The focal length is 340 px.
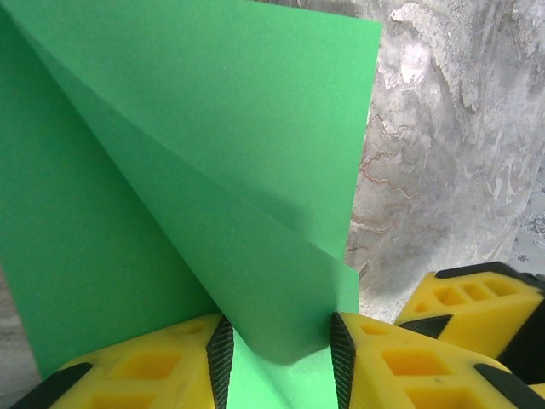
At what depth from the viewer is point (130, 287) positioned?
0.07 m

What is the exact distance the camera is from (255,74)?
0.07 meters

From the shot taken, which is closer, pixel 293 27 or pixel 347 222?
pixel 293 27

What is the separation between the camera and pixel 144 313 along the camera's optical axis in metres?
0.07

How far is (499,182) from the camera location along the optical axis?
30.4cm

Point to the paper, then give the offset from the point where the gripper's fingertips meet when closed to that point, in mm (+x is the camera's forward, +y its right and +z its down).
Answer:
(213, 128), offset (-26, -14, -50)

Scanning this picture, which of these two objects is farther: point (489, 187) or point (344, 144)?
point (489, 187)

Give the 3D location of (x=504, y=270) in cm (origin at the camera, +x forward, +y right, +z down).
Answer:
(14.8, 10.2, 2.9)

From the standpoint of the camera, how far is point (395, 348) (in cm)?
6.8

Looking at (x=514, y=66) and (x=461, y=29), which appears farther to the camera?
(x=514, y=66)

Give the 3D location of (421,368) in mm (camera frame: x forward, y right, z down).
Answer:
(68, 30, 33)

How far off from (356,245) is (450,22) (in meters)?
0.10

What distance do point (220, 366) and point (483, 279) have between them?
121 millimetres

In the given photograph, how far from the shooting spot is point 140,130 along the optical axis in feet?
0.19

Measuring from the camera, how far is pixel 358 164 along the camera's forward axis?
0.372 ft

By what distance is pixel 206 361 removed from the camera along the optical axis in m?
0.07

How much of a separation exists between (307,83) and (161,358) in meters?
0.07

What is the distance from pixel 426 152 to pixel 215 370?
0.14 m
